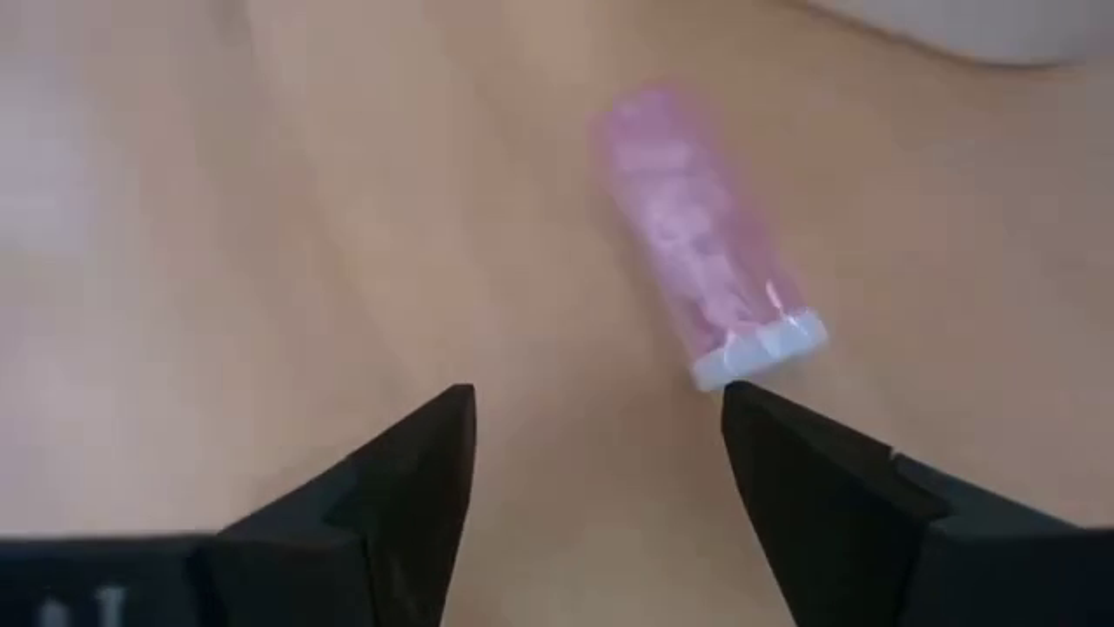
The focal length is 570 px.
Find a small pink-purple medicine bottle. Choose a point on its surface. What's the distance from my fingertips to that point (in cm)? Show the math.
Where the fingertips would meet: pixel (611, 411), depth: about 10.9 cm
Small pink-purple medicine bottle: pixel (707, 262), depth: about 13.3 cm
Ahead = object depth - fingertip depth = 13.3 - 10.9 = 2.4 cm
Right of the fingertips: about 2.5 cm
Down from the fingertips: about -3.1 cm
Distance = sqrt(ahead^2 + right^2 + down^2) = sqrt(2.4^2 + 2.5^2 + (-3.1)^2) = 4.6 cm
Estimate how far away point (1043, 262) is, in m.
0.125
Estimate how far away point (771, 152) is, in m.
0.135
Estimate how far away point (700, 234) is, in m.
0.134
